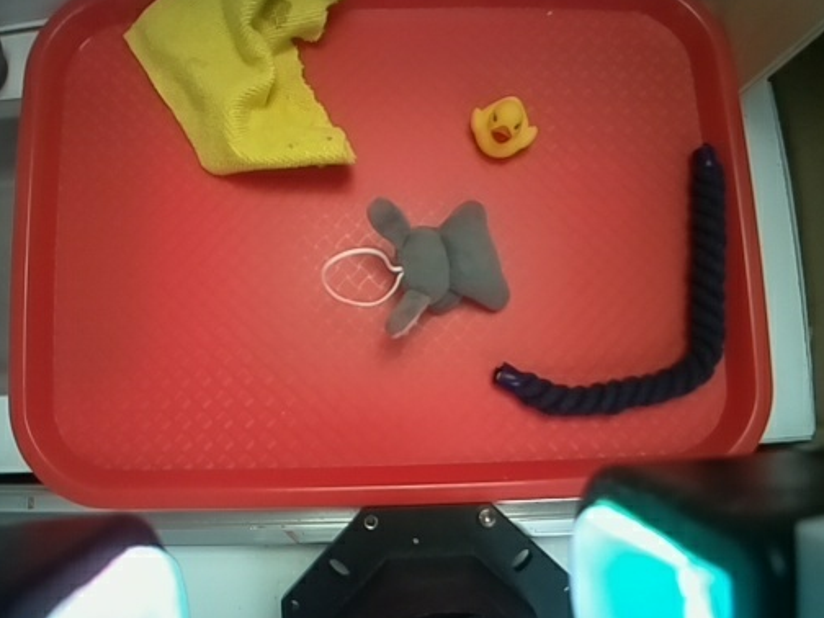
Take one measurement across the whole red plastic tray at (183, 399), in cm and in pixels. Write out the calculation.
Actual size ≈ 40.0 cm
Edges: (14, 244), (754, 223)
Apparent size = √((754 − 14)² + (244 − 223)²) = 740 px
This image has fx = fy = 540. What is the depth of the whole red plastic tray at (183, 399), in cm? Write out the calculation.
Depth = focal length × actual size / apparent size = 540 × 40.0 / 740 = 29.2 cm
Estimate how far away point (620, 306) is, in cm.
29.0
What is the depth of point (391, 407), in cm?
28.5
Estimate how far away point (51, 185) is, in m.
0.290
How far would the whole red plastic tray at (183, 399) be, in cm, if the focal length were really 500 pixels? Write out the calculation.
Depth = focal length × actual size / apparent size = 500 × 40.0 / 740 = 27.0 cm
